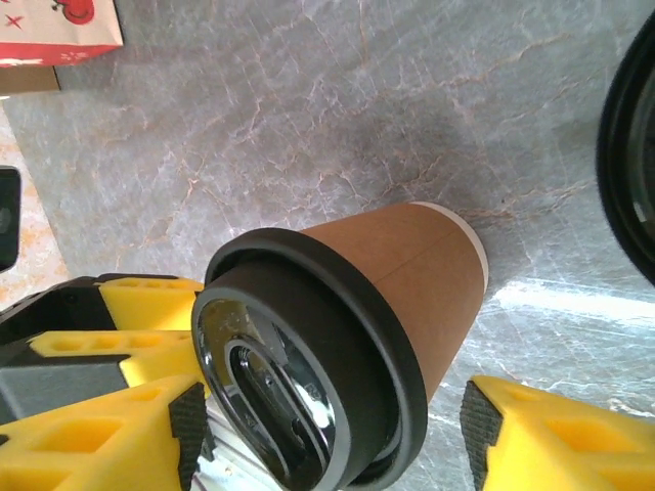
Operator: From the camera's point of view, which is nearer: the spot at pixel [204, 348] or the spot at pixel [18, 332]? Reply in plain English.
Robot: The spot at pixel [204, 348] is nearer the lens.
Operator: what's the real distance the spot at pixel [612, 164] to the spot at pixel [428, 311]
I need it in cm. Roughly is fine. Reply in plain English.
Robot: Roughly 6 centimetres.
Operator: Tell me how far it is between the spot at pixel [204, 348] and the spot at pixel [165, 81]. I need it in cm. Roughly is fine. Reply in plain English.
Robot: Just about 23 centimetres.
